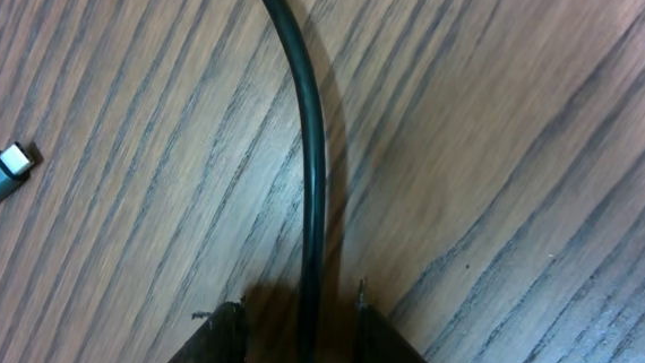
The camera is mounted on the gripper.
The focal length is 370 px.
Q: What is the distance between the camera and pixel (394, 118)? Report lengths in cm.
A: About 9.5 centimetres.
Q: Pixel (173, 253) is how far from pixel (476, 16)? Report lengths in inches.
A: About 4.0 inches.
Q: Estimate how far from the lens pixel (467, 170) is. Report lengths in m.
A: About 0.093 metres.
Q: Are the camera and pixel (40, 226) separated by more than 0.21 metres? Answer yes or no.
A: No.
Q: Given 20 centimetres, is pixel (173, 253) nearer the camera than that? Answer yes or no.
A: Yes.
